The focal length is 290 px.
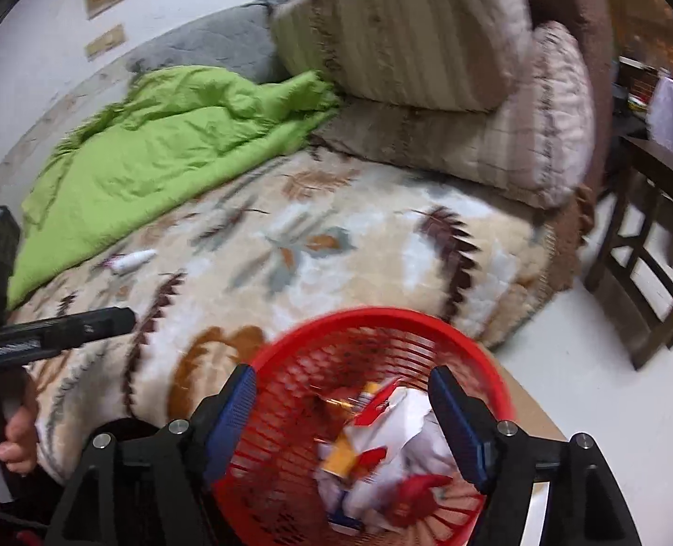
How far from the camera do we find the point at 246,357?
255 mm

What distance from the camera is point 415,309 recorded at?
267 millimetres

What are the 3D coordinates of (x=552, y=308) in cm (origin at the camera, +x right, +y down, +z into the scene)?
(59.2, 8.7, 63.1)

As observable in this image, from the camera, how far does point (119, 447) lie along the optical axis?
5.4 centimetres

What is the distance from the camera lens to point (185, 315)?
0.995 feet

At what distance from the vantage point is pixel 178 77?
63.5 cm

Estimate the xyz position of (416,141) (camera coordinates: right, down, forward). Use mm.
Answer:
(125, -211, 416)

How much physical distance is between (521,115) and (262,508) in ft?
1.55

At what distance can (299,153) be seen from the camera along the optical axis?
66.6cm

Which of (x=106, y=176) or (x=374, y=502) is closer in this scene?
(x=374, y=502)

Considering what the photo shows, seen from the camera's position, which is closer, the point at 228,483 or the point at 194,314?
the point at 228,483

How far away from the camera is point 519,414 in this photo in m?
0.27

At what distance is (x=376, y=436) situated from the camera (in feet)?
0.69

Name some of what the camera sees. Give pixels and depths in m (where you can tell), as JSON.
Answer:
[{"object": "dark wooden chair", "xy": [664, 259]}, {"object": "small white tube", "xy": [132, 260], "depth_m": 0.440}, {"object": "red mesh basket", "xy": [394, 322]}]

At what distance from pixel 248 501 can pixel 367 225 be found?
12.26 inches

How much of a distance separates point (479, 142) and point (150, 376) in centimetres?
47.7

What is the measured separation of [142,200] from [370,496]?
781 mm
